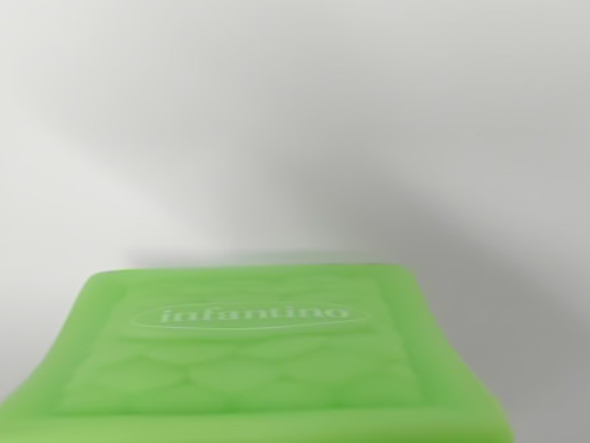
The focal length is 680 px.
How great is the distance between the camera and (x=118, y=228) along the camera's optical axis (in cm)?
12.6

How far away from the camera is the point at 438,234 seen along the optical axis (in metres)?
0.130

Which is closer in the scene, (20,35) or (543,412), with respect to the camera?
(20,35)

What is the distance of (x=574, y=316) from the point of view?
0.136 meters

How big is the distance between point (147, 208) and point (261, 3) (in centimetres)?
4.1

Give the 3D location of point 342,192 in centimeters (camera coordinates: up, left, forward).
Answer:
(0.5, -0.9, 12.7)

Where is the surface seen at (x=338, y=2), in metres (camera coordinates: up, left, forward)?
(0.037, -0.007, 0.119)

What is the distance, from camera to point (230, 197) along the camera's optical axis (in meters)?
0.126

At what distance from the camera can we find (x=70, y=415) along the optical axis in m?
0.073

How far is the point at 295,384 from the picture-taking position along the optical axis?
0.079m

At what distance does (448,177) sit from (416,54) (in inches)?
0.90

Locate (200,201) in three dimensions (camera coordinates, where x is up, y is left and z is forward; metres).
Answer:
(0.004, 0.017, 0.126)

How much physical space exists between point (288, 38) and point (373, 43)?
0.58 inches

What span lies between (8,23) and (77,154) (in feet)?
0.079

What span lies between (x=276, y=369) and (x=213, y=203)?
0.165 ft

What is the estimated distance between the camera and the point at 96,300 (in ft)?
0.341

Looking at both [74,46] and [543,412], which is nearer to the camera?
[74,46]

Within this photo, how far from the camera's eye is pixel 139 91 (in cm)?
12.1

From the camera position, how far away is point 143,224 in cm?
12.6
